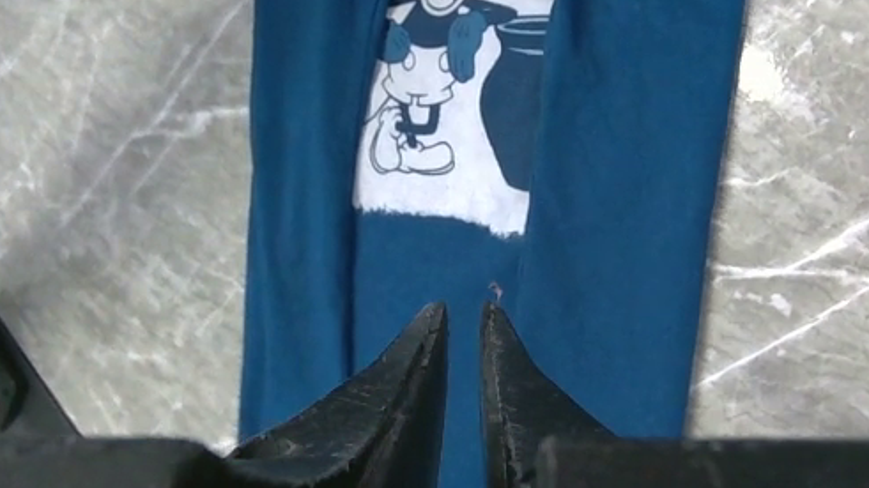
Robot, how far forward along the gripper's axis is the shirt at [632, 168] from your fingertips?
(A) 0.119 meters
(B) 0.039 meters
(C) 0.068 meters
(D) 0.022 meters
A

Before grasping the shirt at [632, 168], does the gripper need to go left?
(A) Yes
(B) No
B

